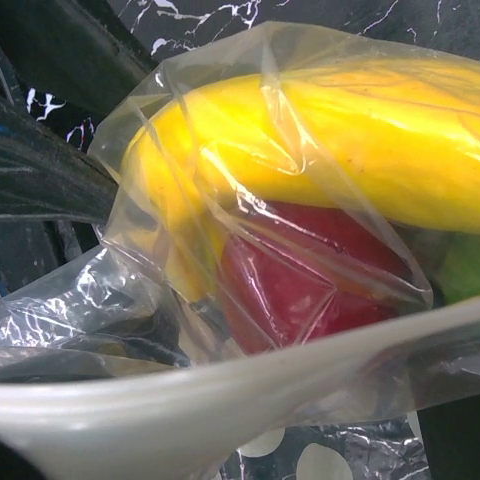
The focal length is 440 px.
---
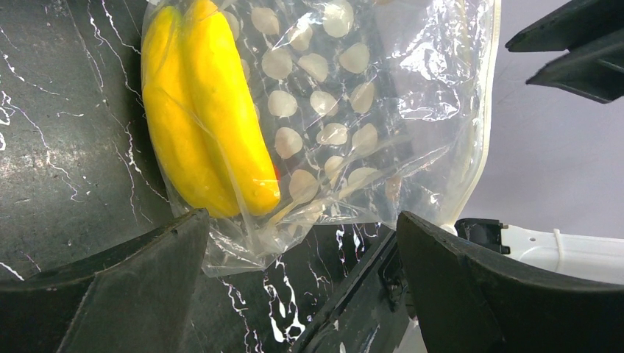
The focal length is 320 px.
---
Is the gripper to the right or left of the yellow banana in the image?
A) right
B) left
A
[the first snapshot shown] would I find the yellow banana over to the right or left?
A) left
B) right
B
